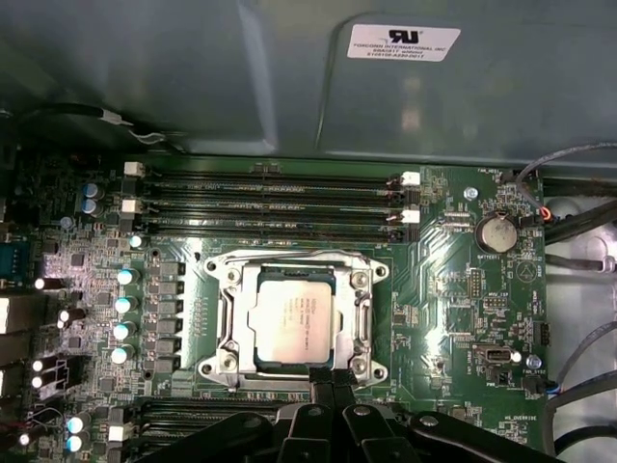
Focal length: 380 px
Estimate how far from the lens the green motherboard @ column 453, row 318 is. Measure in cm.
roughly 21.4 cm
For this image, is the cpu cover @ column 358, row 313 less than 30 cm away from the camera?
yes
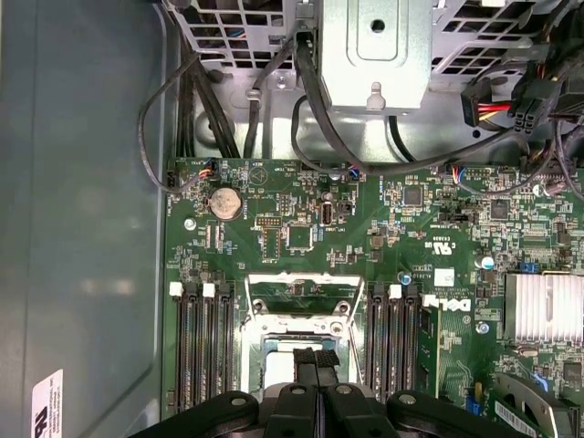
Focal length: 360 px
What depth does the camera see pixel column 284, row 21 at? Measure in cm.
roughly 18.6 cm
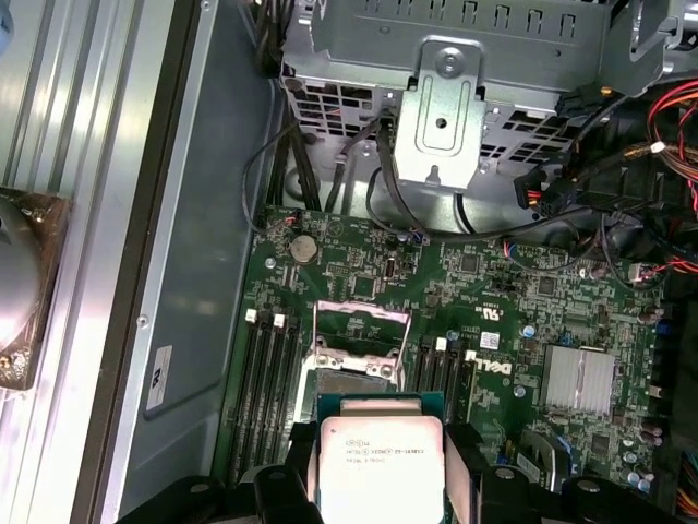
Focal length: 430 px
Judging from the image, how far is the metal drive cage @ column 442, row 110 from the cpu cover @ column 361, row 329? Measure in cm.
roughly 15.9 cm
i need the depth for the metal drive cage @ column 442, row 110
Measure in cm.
roughly 24.5 cm
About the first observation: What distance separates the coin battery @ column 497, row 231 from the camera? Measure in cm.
roughly 21.3 cm
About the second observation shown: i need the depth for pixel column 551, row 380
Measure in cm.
roughly 23.8 cm
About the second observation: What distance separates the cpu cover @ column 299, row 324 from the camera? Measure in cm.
roughly 23.1 cm
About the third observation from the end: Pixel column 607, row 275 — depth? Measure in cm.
roughly 23.3 cm
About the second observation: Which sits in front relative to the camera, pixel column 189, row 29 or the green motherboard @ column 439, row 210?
pixel column 189, row 29
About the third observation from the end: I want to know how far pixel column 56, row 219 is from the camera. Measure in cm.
roughly 21.2 cm
